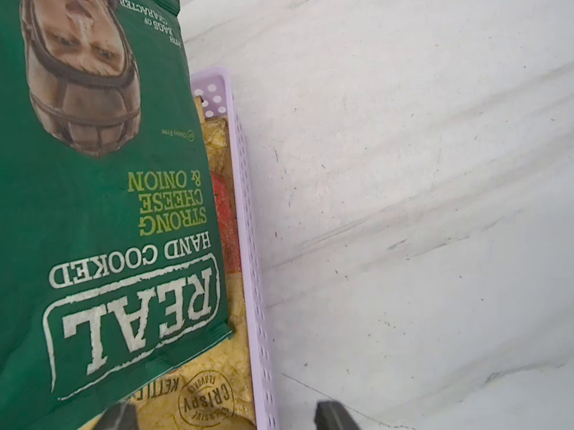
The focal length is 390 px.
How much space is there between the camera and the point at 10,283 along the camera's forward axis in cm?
14.3

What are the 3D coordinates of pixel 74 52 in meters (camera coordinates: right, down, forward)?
(-0.110, -0.078, 0.182)

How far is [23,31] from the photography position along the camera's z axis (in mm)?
160

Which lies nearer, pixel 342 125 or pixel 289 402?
pixel 289 402

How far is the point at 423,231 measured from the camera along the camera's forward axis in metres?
0.354

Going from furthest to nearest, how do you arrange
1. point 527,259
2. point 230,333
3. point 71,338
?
point 527,259 > point 230,333 > point 71,338

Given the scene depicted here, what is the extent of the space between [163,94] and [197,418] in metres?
0.216

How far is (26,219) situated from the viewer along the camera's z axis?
152 millimetres

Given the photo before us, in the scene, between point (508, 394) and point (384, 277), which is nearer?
point (508, 394)

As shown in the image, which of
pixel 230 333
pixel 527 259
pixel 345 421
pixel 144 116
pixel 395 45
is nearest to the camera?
pixel 345 421

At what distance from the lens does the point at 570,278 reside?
0.320m

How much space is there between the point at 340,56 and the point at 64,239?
37.9 centimetres

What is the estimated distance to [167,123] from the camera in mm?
240

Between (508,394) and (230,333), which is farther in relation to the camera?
(508,394)

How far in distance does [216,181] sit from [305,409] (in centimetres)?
19.0

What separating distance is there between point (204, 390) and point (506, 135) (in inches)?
12.99

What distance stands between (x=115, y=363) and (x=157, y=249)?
61 millimetres

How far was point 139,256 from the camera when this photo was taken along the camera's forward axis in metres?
0.204

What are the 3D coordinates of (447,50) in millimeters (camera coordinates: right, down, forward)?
(161, -160, 428)

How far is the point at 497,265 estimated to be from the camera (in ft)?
1.091

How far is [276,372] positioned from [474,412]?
141 millimetres

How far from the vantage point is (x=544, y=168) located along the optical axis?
1.171ft

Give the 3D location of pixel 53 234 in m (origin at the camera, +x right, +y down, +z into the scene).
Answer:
(-0.107, 0.008, 0.162)
